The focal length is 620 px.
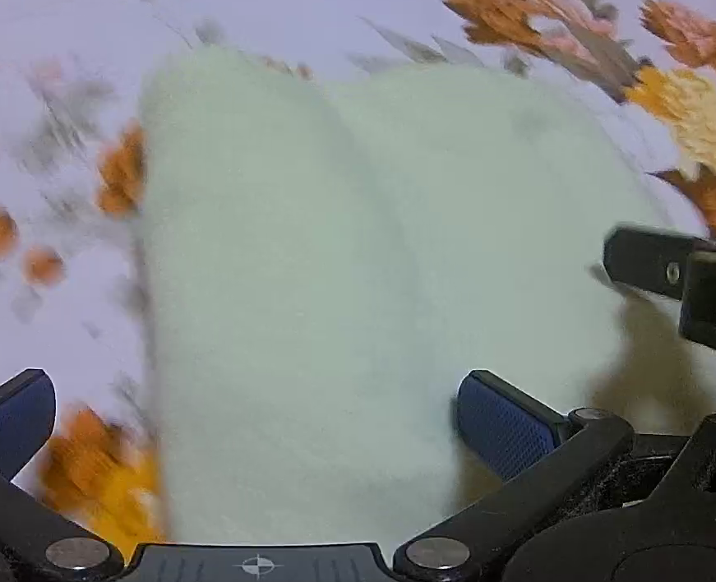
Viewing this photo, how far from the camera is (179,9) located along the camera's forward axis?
27.5 cm

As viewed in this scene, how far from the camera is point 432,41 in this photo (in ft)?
0.94

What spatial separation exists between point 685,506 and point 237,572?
0.06 meters

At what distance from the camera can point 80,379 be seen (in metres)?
0.18

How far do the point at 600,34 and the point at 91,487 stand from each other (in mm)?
347

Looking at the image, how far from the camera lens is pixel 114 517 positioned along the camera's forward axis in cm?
16.1

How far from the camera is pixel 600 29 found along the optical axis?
12.90 inches

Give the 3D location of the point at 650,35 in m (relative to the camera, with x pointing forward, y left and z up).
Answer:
(0.338, -0.196, 0.156)

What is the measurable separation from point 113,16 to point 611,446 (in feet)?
0.94

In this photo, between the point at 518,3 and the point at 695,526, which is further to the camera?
the point at 518,3

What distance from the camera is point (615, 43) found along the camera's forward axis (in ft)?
1.05

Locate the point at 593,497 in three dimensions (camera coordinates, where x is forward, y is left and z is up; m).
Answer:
(0.087, -0.037, -0.032)

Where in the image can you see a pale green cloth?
(339, 236)

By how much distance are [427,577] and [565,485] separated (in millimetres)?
27

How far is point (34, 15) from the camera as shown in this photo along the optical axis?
25.8 centimetres

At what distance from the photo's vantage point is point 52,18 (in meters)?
0.26
